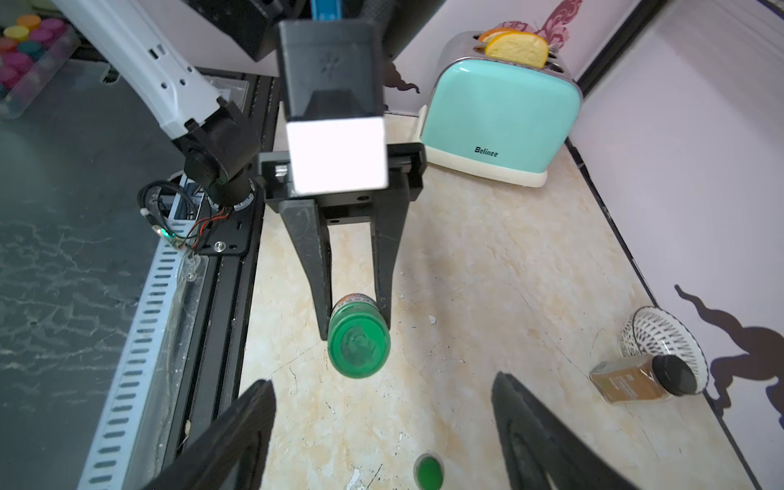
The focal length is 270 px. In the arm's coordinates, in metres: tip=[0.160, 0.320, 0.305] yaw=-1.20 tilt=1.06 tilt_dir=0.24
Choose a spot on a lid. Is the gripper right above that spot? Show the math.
Lid: at (357, 339)
Going straight down, the gripper lands at: (329, 417)
Error right in the picture: about -0.005 m (measured parallel to the ground, though from here the point appears right of the landing spot)
Error up in the picture: about 0.027 m
Picture right, in the arm's axes = (cos(yaw), sin(yaw)) = (cos(-1.20), sin(-1.20)) = (0.362, -0.932)
Picture up, in the arm's axes = (-sin(yaw), cos(yaw)) = (0.932, 0.362)
Move = error right * picture right + error up * picture up = -0.005 * (0.362, -0.932) + 0.027 * (0.932, 0.362) = (0.023, 0.014) m
Target = tip + move = (0.160, 0.320) + (0.023, 0.014) = (0.183, 0.334) m
Distance to move = sqrt(0.023^2 + 0.014^2) = 0.027 m
Lined up (within 0.02 m)? 0.027 >= 0.02, so no
